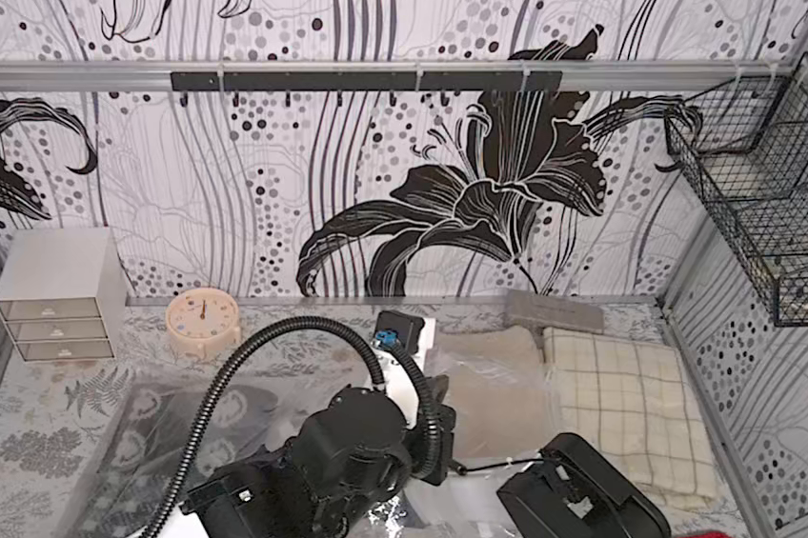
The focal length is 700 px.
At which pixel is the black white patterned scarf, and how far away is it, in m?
(166, 423), 0.904 m
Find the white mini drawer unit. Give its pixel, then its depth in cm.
(60, 291), 106.5 cm
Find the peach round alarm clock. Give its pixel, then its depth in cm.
(203, 323), 117.4 cm
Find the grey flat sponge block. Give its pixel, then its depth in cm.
(532, 309), 118.1 cm
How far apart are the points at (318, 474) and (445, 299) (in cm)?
86.7
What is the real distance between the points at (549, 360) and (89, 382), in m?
0.73
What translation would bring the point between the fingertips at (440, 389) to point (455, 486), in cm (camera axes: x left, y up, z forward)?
-1.8, -9.5, 1.8
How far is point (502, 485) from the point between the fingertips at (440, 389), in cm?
10.7
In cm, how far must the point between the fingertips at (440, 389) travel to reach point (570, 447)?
12.6
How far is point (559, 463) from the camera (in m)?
0.62
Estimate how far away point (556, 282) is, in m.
1.25
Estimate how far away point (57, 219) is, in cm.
113.8
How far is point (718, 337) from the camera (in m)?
1.15
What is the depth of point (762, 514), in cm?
101.7
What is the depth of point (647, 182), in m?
1.10
